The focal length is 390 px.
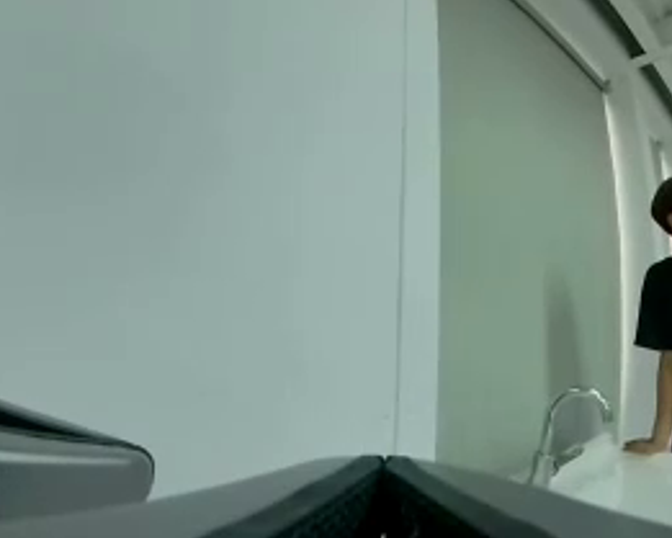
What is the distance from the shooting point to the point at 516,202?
3.793 feet

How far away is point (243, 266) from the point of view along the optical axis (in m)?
0.512

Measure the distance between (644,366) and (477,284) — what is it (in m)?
1.199

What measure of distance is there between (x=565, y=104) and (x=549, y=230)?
65.8cm

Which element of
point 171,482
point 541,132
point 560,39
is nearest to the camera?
point 171,482

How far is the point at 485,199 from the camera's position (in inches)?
42.23

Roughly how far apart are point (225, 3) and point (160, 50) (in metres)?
0.136

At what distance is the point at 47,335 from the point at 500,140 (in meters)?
1.236

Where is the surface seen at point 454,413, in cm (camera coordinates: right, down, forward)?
(29.9, 37.4, 93.3)

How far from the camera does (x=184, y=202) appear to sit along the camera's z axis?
481 millimetres

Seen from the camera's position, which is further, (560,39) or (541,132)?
(560,39)

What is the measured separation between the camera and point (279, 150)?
554 millimetres

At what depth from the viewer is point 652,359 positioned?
142.5cm

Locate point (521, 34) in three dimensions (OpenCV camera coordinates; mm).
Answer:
(723, -960, 1322)

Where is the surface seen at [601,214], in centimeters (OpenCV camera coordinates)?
(120.0, -25.4, 151.8)

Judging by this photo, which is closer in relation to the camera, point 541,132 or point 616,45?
point 541,132

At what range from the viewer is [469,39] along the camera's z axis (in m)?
1.126

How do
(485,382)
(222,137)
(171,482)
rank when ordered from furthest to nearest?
1. (485,382)
2. (222,137)
3. (171,482)

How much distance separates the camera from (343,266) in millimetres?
588

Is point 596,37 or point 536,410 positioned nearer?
point 536,410

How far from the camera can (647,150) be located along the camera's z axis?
5.216 feet

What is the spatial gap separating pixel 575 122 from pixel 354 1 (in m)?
1.330

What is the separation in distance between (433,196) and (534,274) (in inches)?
26.99
